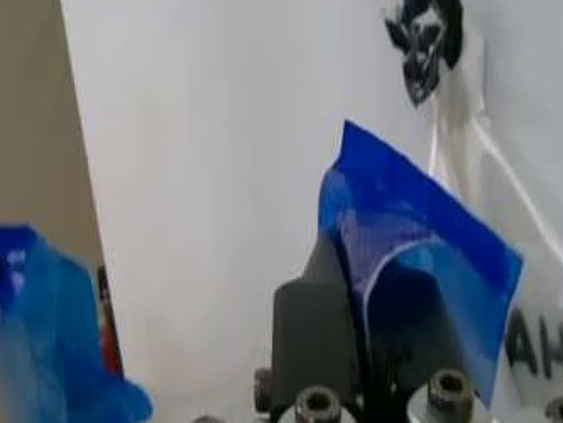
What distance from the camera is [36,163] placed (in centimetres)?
220.8

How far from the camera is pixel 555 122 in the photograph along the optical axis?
33.8 cm

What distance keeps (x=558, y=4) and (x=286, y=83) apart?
0.23 metres

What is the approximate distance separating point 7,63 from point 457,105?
85.93 inches

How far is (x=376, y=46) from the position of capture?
416 millimetres

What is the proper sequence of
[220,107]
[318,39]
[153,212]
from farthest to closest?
[153,212] → [220,107] → [318,39]

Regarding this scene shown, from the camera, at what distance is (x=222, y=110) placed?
59.5 cm

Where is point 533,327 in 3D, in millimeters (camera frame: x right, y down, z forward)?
(164, 57, 352)

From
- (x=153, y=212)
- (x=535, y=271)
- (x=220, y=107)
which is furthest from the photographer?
(x=153, y=212)

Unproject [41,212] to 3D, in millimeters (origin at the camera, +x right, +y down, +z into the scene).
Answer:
(-971, 5, 2214)

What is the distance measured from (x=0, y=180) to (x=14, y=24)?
18.26 inches

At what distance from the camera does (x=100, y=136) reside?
920 millimetres

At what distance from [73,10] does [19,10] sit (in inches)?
57.76

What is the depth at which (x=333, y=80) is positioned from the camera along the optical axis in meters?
0.45

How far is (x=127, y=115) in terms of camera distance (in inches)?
31.96

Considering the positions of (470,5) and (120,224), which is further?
(120,224)

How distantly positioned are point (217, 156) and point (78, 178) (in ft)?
6.10

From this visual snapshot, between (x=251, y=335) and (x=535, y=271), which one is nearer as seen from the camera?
(x=535, y=271)

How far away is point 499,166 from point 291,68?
0.20 m

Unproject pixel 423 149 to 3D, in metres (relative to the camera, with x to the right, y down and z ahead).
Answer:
(0.102, -0.033, 0.398)

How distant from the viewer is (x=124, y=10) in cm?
77.2

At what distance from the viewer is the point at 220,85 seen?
0.59m
